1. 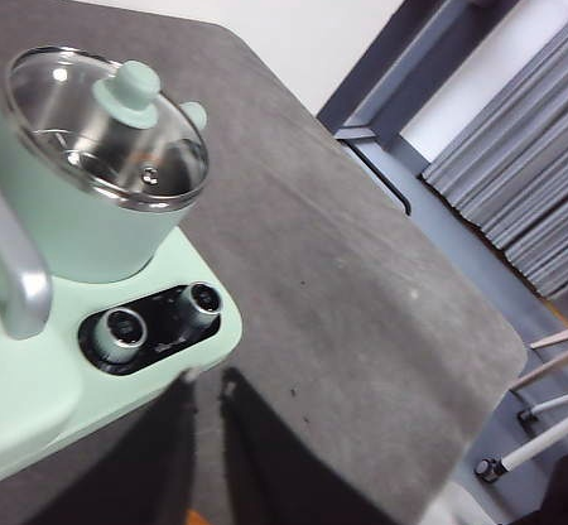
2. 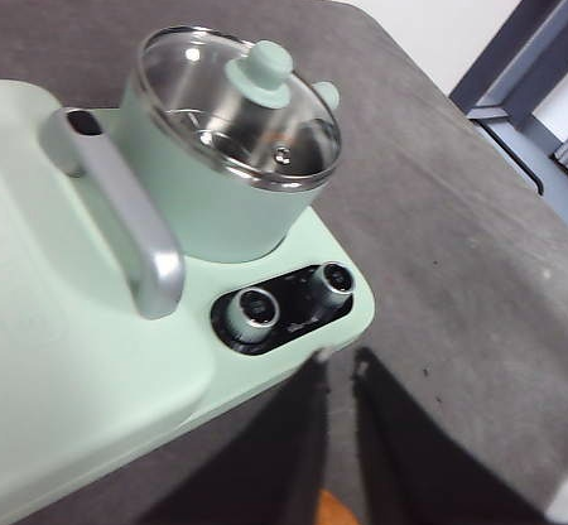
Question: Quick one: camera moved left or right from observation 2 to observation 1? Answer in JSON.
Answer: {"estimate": "right"}

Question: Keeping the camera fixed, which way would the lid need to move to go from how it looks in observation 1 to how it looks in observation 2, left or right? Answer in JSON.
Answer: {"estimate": "right"}

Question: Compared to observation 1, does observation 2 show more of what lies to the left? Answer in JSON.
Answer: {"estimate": "yes"}

